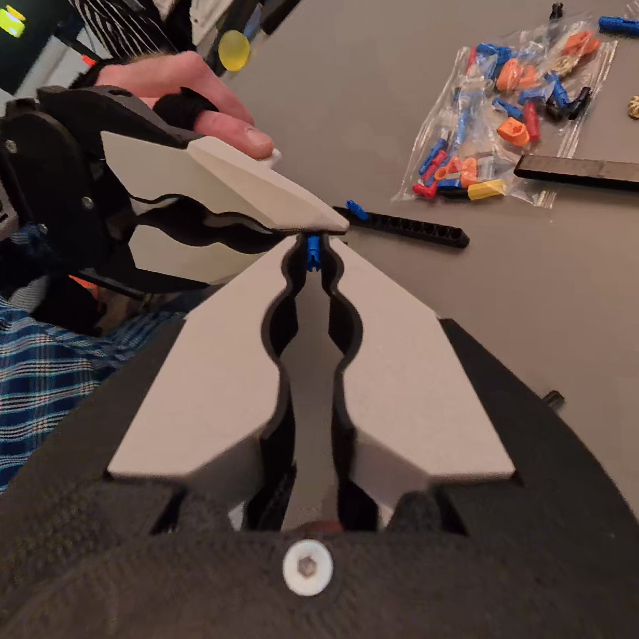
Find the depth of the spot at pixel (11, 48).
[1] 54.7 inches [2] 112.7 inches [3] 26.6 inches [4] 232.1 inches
[2] 112.7 inches
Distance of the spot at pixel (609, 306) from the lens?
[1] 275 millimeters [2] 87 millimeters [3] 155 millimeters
[3] 155 millimeters
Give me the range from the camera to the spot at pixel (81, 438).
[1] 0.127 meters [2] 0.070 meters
[2] 0.070 meters
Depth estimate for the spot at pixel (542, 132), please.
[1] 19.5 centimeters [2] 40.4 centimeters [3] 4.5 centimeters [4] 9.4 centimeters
[1] 19.5 centimeters
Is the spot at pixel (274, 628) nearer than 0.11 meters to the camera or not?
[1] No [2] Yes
[2] Yes
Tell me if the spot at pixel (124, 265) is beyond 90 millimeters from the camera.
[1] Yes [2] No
[1] Yes
